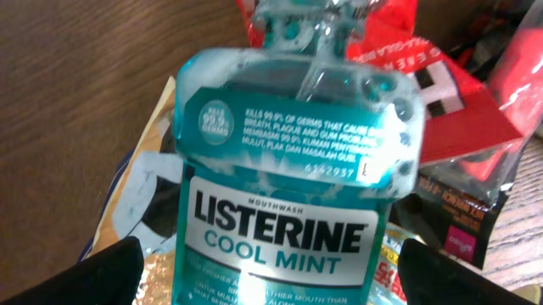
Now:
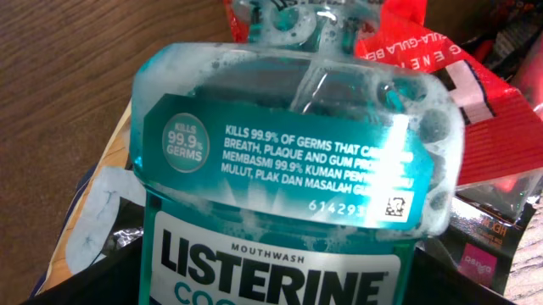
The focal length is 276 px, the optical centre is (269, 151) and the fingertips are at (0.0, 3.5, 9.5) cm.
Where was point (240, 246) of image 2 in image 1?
[255, 200]
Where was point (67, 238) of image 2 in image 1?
[112, 209]
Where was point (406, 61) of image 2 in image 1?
[394, 61]
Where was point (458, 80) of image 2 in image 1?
[436, 77]
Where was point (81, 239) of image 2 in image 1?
[125, 209]
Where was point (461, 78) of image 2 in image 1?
[439, 76]
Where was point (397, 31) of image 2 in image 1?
[386, 37]
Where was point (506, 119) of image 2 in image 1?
[474, 109]
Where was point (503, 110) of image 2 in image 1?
[472, 102]
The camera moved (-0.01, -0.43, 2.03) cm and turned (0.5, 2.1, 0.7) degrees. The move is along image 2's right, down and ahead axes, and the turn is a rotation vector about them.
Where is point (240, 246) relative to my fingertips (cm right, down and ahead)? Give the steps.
In image 1: (255, 200)
Lens distortion: small
Corrected for the turn = (255, 200) rotated by (-0.5, -2.1, -0.7) degrees = (245, 203)
Parallax in y = 203 - 246 = -43 px
Pixels from centre = 203 - 151 = 52 px
Depth = (focal length * move down - pixels from centre * move ahead) / parallax = (276 * (-0.43) - 52 * 2.03) / (-43) = (-118.68 - 105.56) / (-43) = -224.24 / (-43) = 5.2 cm
Right of the camera = (x - centre x) * depth / focal length = (240 - 269) * 5.2 / 276 = -0.5 cm
Down from the camera = (y - centre y) * depth / focal length = (246 - 151) * 5.2 / 276 = 1.8 cm
Offset = (right, down, depth) - fingertips = (-0.5, 1.8, 5.2) - (0.0, 3.5, 9.5) = (-0.5, -1.7, -4.3) cm
Between the fingers? no
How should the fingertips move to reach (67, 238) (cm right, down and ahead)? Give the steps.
In image 1: (112, 209)
Lens distortion: small
Corrected for the turn = (112, 209) rotated by (-0.5, -2.1, -0.7) degrees = (99, 215)
Parallax in x = 99 - 67 = 32 px
Pixels from centre = 99 - 269 = -170 px
Depth = (focal length * move right - pixels from centre * move ahead) / parallax = (276 * (-0.01) - (-170) * 2.03) / 32 = (-2.76 - (-345.1)) / 32 = 342.34 / 32 = 10.7 cm
Right of the camera = (x - centre x) * depth / focal length = (67 - 269) * 10.7 / 276 = -7.8 cm
Down from the camera = (y - centre y) * depth / focal length = (238 - 151) * 10.7 / 276 = 3.4 cm
Offset = (right, down, depth) - fingertips = (-7.8, 3.4, 10.7) - (0.0, 3.5, 9.5) = (-7.8, -0.1, 1.2) cm
Between the fingers? no
